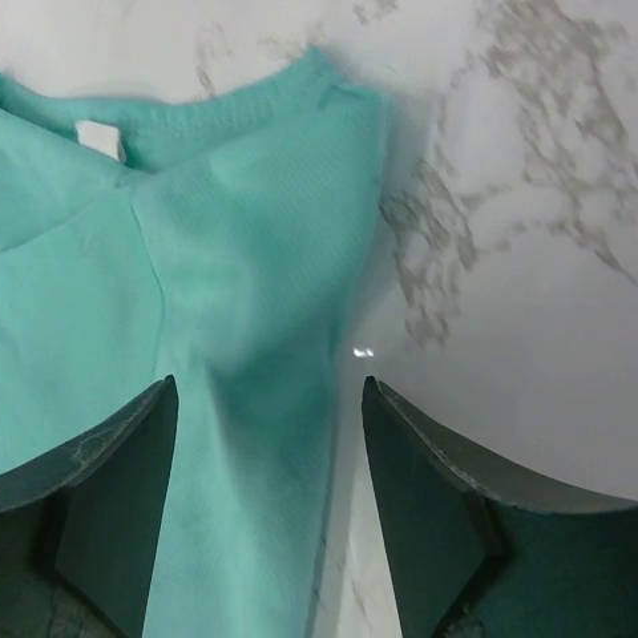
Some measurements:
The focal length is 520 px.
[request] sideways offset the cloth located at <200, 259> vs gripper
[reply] 0.8 inches to the left
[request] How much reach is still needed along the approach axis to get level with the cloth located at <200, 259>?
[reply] 1.5 inches
